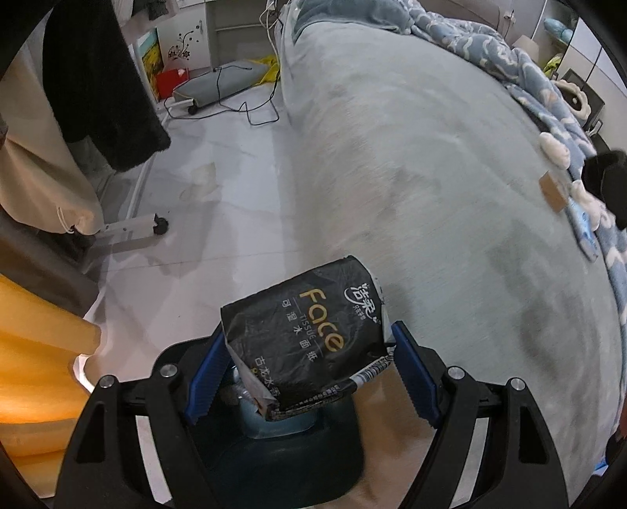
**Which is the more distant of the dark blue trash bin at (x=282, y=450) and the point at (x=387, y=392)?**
The dark blue trash bin at (x=282, y=450) is farther.

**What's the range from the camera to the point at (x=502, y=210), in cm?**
It's 14.1 centimetres away.

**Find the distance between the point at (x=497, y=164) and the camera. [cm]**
16.9 centimetres from the camera.

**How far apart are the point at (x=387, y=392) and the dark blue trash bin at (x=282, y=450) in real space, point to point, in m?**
~0.393 metres

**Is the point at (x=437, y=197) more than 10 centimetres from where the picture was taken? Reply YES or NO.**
YES

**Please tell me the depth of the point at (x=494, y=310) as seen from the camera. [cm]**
Approximately 11.2 centimetres.

